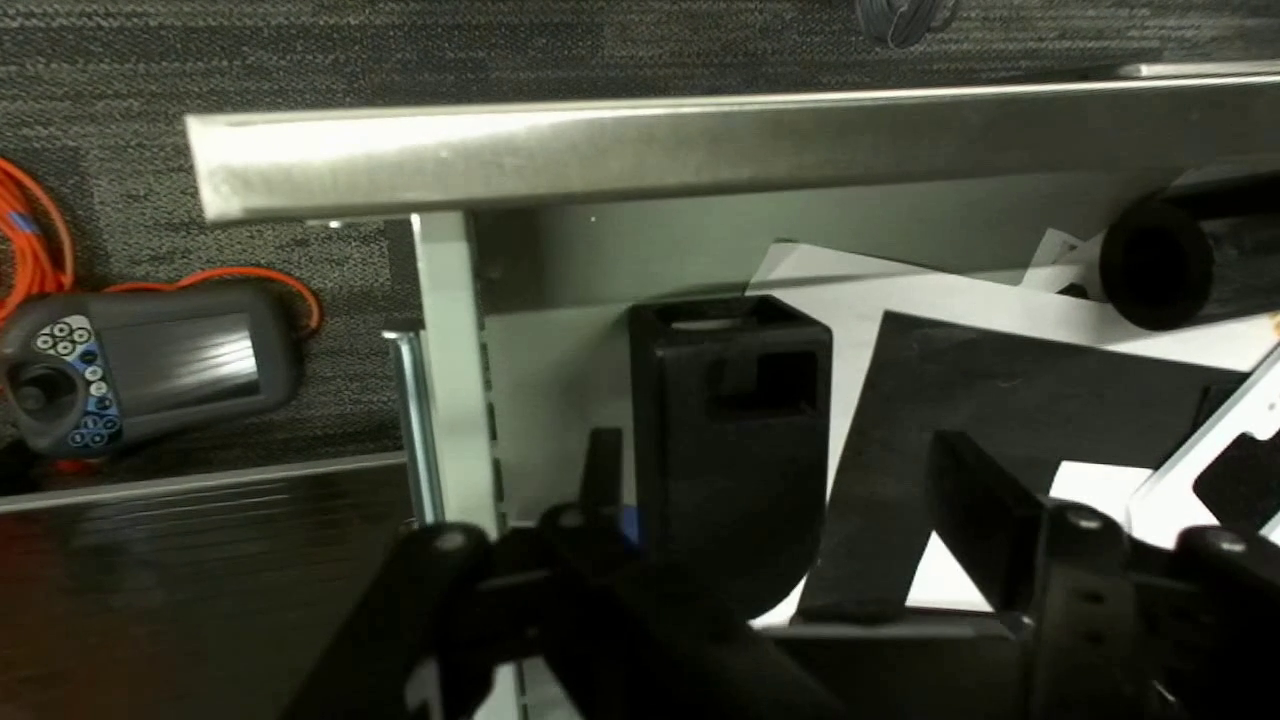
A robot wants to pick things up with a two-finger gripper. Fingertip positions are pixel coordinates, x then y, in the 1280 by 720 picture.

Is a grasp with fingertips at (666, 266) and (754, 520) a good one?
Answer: No

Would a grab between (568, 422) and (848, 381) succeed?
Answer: Yes

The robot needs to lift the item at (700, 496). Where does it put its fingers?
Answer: [[561, 449], [851, 443]]

